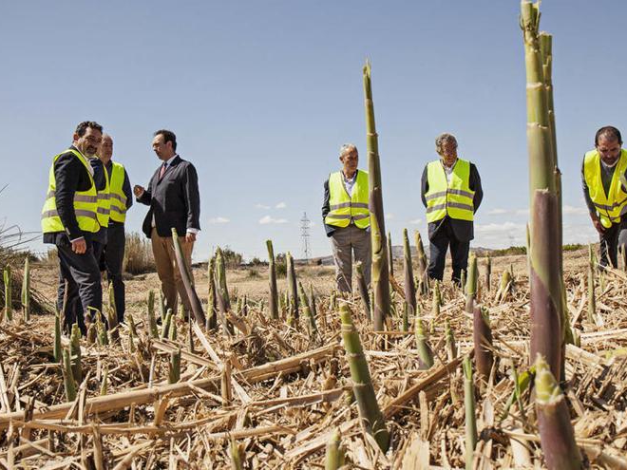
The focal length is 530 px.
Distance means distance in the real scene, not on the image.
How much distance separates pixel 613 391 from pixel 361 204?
5099mm

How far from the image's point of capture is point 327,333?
8.90 ft

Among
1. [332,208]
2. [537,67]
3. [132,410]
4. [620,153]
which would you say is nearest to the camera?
[537,67]

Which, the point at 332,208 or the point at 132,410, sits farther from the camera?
the point at 332,208

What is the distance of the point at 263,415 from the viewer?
6.16 feet

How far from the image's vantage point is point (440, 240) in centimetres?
626

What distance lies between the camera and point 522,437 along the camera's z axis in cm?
132

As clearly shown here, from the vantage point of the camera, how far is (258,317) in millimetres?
2826

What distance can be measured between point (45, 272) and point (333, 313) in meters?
13.2

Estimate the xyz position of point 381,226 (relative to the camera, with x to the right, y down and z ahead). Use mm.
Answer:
(280, -35, 2209)

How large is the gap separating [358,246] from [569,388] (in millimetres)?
5279

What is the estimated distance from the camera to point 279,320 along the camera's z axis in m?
3.08

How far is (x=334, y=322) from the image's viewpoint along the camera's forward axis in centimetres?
289

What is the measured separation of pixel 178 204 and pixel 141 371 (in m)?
3.49

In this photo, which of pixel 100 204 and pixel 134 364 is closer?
pixel 134 364

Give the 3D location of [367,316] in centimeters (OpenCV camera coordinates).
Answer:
(27, 41, 269)

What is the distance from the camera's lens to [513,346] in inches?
70.2

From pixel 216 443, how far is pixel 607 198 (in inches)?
200

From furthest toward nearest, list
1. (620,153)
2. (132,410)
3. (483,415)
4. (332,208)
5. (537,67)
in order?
(332,208) > (620,153) > (132,410) > (483,415) > (537,67)

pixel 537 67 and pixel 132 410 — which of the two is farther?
pixel 132 410

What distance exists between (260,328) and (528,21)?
1897 mm

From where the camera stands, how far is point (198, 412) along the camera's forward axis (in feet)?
6.45

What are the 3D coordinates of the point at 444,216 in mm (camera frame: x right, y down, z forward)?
(1500, -207, 6151)
